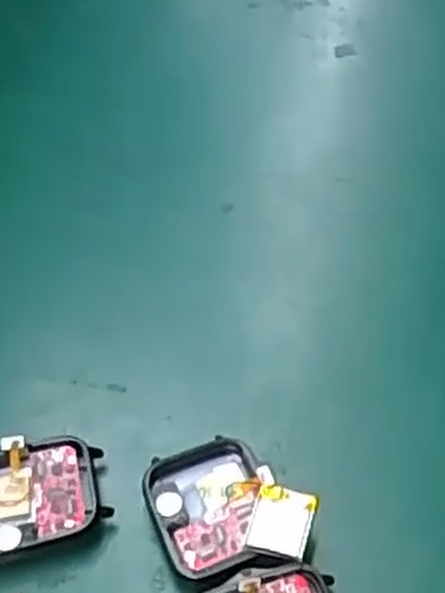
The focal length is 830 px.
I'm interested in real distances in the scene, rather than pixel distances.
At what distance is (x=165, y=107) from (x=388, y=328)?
0.173m

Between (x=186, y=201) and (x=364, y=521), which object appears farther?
(x=186, y=201)

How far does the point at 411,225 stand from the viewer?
358 mm

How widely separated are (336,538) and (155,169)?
19.4cm

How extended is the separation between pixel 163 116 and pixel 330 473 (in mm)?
212

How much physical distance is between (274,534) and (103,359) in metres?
0.102

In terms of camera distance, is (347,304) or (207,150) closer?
(347,304)

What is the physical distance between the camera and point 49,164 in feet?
1.295

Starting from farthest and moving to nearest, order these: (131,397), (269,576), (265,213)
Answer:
(265,213) → (131,397) → (269,576)

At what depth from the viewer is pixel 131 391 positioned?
0.305 m

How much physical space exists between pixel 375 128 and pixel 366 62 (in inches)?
2.31

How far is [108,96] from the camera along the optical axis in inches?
16.86

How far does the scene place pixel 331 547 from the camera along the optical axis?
0.266m

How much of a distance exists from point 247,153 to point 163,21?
4.82 inches

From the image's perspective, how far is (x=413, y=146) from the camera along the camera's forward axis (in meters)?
0.389

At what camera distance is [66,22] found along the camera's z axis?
0.462m

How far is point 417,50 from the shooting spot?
0.445 m

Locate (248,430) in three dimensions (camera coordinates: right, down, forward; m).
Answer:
(0.010, 0.047, 0.292)

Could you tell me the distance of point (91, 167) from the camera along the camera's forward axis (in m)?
0.393

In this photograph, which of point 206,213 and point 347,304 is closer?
point 347,304

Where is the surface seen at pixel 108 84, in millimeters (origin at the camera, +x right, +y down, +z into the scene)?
(-57, -108, 433)

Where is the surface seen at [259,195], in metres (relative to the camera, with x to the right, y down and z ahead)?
(0.017, -0.045, 0.372)

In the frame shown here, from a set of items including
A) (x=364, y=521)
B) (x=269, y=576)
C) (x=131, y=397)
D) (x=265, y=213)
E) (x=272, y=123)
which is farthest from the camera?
(x=272, y=123)
